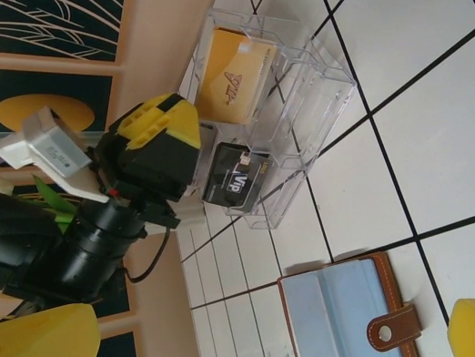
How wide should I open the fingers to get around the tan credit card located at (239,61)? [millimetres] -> Approx. 53 mm.
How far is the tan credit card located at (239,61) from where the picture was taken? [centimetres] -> Approx. 30.4 cm.
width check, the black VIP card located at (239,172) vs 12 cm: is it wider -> No.
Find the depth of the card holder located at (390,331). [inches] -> Approx. 9.1 in.
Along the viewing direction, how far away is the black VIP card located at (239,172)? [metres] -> Approx. 0.377 m.
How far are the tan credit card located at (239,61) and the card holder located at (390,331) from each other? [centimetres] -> Approx. 23.7 cm.
